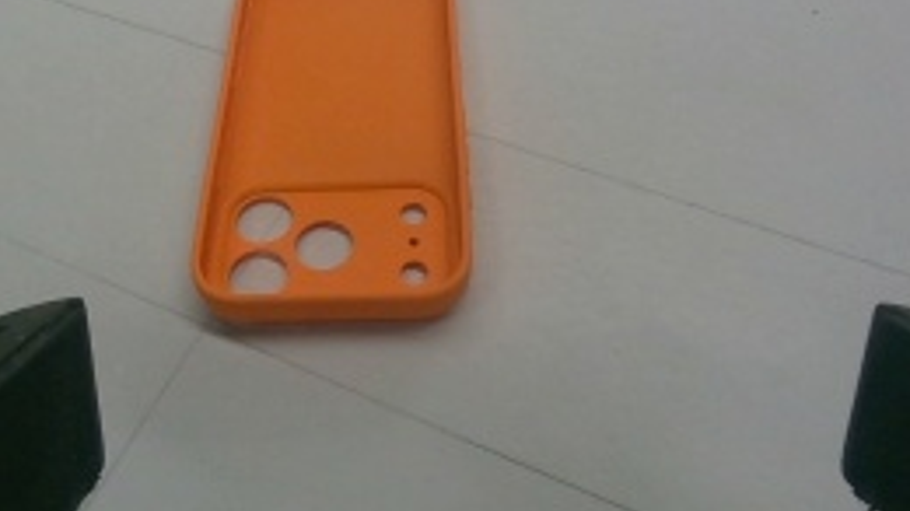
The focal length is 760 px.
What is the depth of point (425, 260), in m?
0.21
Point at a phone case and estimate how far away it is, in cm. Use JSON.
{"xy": [334, 215], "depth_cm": 22.4}
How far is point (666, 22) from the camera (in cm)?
25.7
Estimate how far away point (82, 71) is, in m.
0.26
